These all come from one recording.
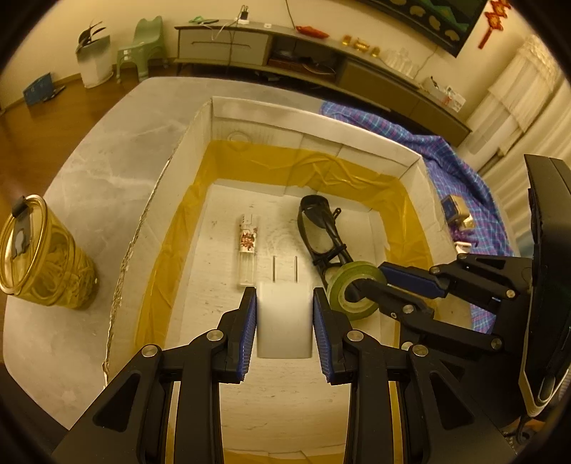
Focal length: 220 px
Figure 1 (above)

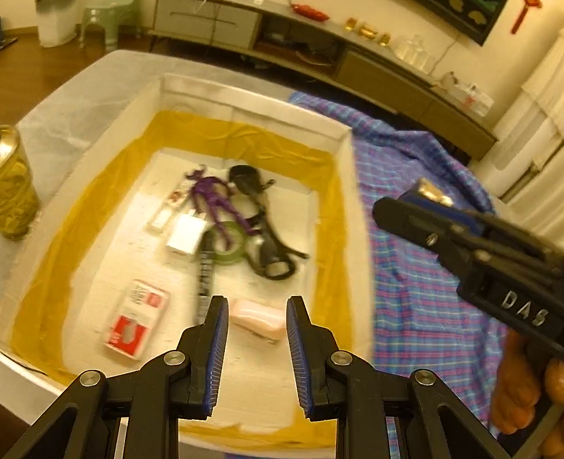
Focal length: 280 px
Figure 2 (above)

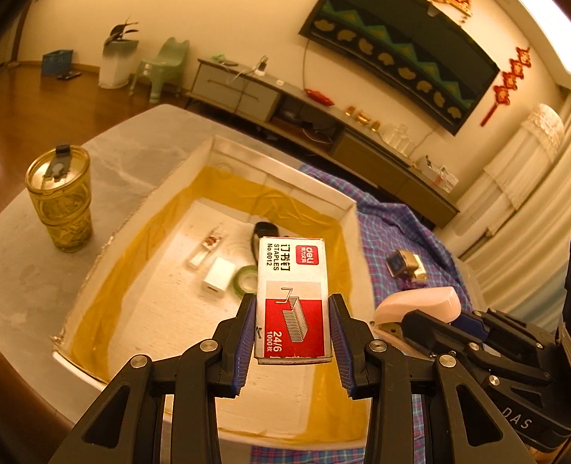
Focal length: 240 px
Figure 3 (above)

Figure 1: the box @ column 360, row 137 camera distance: 7.3 in
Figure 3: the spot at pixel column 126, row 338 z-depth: 7.4 in
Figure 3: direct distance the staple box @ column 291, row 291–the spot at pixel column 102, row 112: 74.2 in
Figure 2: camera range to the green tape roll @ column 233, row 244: 11.3 in
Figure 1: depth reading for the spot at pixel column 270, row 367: 7.1 in
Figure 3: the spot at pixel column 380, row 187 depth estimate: 63.6 in
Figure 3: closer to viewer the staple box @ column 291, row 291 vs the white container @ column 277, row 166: the staple box
